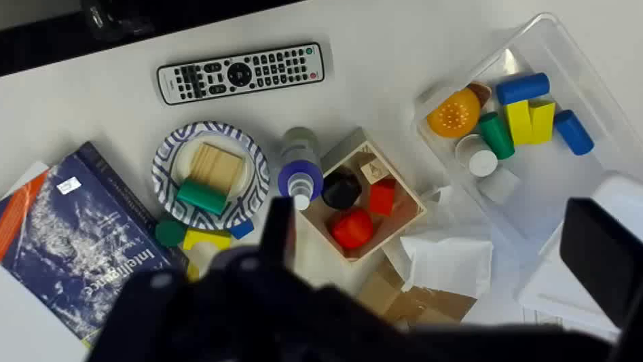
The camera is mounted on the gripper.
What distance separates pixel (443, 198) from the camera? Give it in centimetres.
69.5 centimetres
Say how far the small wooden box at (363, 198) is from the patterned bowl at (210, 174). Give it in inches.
8.2 inches
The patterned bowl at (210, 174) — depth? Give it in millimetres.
656 millimetres
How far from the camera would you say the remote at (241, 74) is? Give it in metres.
0.604 metres
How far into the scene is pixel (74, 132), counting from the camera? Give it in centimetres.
63.7 centimetres
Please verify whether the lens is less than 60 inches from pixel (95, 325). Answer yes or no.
Yes
